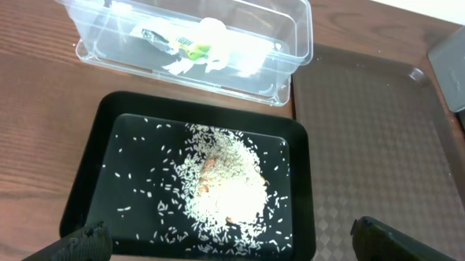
Compared with the fingertips, the black tray @ (131,113) sits off to the side by 0.132 m to the left.
In camera coordinates, the black tray @ (131,113) has a depth of 0.347 m.
